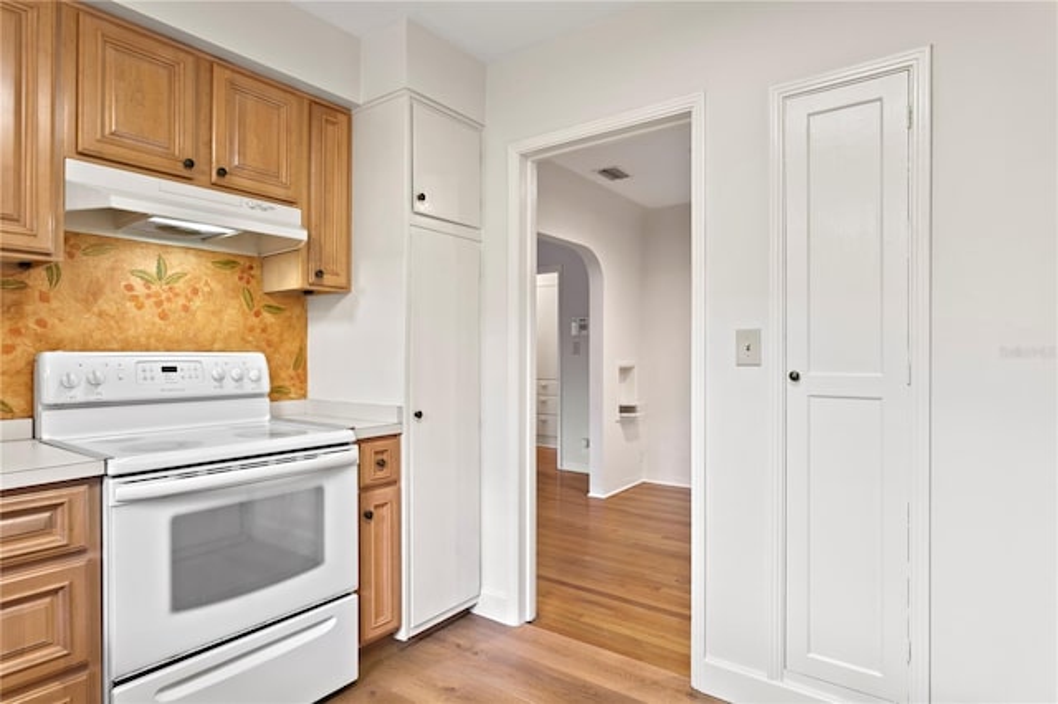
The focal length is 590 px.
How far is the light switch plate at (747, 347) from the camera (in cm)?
198.5
